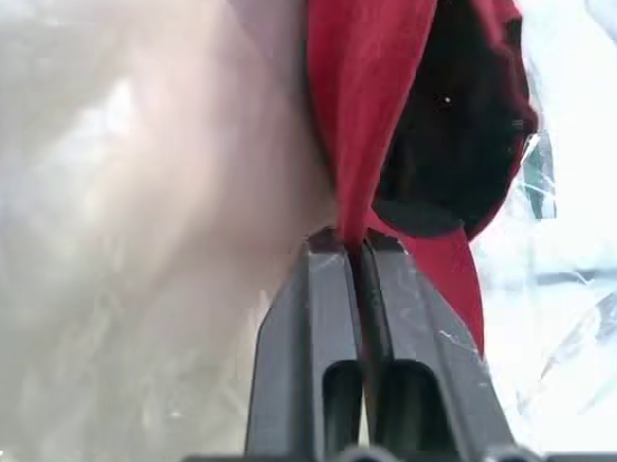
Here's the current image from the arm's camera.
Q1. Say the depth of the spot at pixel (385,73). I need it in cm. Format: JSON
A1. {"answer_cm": 8.5}

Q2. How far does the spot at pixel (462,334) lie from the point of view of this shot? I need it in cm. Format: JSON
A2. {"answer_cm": 6.8}

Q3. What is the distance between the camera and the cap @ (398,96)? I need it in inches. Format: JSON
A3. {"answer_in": 3.3}

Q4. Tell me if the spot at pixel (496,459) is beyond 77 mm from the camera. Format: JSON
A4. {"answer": false}

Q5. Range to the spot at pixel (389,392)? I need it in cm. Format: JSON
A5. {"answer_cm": 6.4}

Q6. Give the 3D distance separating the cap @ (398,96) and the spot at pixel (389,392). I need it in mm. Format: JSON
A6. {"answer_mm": 54}

